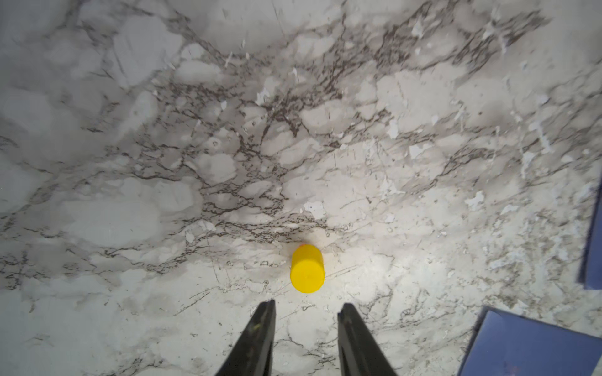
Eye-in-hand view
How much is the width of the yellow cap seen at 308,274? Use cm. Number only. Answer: 2.4
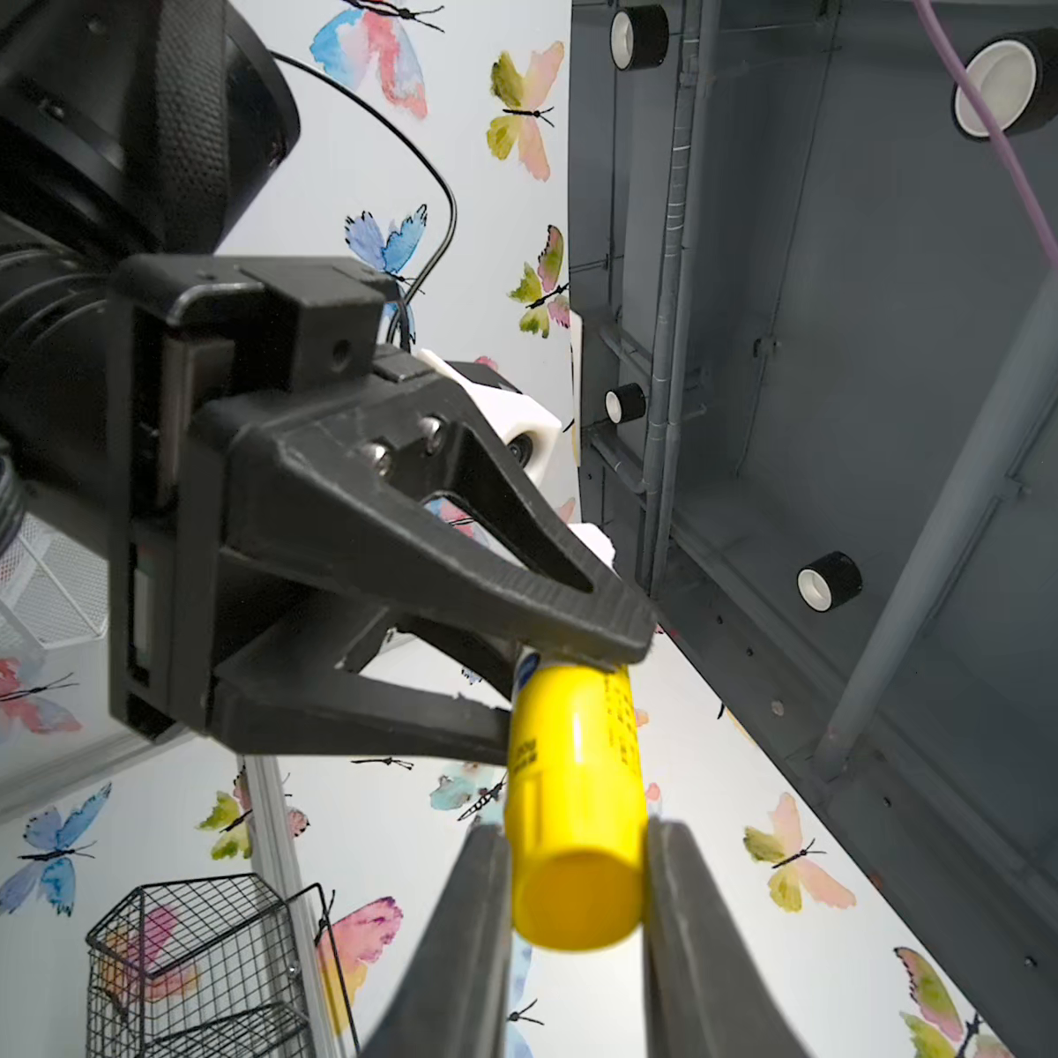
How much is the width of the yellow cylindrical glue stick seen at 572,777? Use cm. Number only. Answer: 2.2
